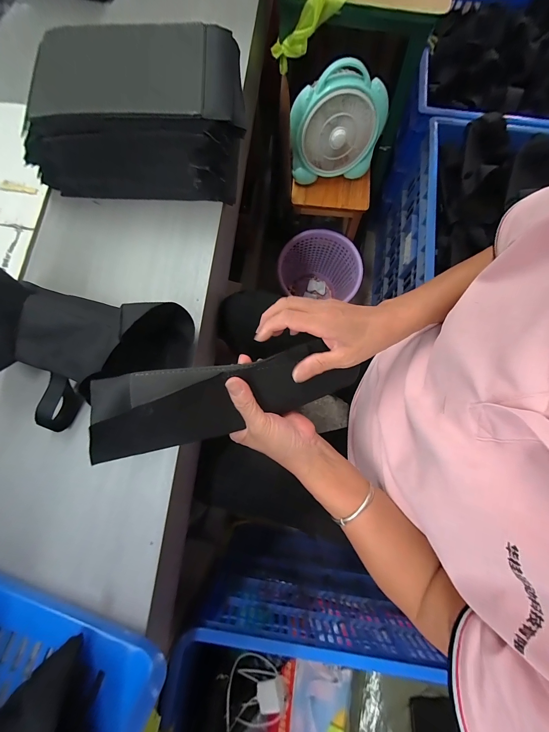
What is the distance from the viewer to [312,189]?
82.7 cm

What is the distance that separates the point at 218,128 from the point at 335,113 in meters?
0.472

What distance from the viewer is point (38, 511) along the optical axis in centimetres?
38.2

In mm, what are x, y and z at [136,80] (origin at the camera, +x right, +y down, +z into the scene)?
(-201, -416, 421)

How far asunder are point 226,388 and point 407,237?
875 mm

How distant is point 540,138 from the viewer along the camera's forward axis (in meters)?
0.745

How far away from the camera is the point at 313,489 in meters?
0.319

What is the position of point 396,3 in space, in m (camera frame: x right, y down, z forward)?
(0.234, -0.699, 0.558)

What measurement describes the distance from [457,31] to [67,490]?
1.590m

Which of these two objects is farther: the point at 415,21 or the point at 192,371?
the point at 415,21

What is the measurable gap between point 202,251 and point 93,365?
0.778 ft

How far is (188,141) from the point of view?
1.310 feet

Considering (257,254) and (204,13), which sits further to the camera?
(257,254)

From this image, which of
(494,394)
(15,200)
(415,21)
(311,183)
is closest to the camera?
(494,394)

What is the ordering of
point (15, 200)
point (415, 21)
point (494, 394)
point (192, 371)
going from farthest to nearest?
point (415, 21), point (15, 200), point (192, 371), point (494, 394)

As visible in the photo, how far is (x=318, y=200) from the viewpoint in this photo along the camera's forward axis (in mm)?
830

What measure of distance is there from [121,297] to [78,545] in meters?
0.354

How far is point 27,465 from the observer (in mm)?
393

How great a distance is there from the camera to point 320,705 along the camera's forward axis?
1.867 ft

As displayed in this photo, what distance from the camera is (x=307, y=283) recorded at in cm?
119.3

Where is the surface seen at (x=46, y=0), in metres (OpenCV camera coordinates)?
(-0.457, -0.734, 0.581)

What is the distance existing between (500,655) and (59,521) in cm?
47.4

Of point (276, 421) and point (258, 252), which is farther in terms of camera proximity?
point (258, 252)
